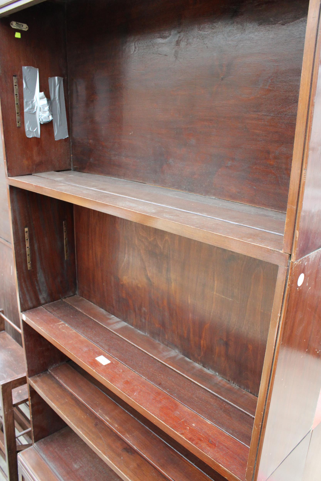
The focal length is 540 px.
If I'm looking through this camera, how far away is the shelf front edge seen at [151, 219]? Roughly is fine.
Answer:
1.4 metres
